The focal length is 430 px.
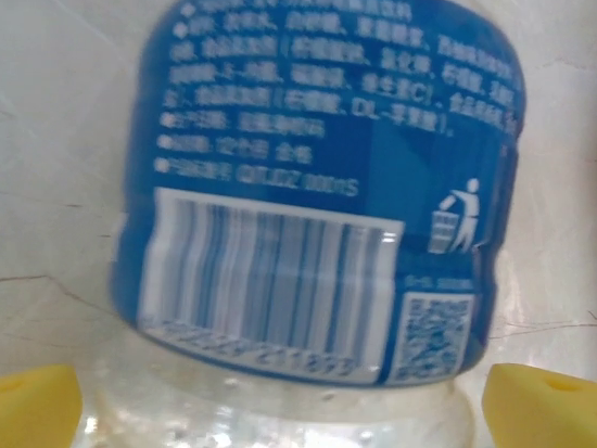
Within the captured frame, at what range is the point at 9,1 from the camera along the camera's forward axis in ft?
0.289

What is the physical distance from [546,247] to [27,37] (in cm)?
15.1

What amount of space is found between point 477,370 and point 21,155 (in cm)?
13.6

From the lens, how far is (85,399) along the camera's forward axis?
10.0 cm

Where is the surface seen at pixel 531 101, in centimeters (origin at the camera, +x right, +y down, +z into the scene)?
(6.9, -3.6, 12.8)

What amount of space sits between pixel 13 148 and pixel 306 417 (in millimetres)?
96

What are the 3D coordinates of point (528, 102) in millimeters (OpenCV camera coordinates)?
(67, -36, 128)

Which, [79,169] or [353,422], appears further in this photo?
[353,422]

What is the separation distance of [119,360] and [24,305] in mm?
25

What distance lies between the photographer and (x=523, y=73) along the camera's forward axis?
127 millimetres

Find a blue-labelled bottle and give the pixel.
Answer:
(317,214)

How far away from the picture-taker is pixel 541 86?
12.9 centimetres

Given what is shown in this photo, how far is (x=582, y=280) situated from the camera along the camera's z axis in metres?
0.140

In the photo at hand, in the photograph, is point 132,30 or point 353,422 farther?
point 353,422

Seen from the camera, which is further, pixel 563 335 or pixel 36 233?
pixel 563 335

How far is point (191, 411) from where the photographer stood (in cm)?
10.5

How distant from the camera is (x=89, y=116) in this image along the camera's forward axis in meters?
0.095

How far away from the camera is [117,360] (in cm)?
10.1
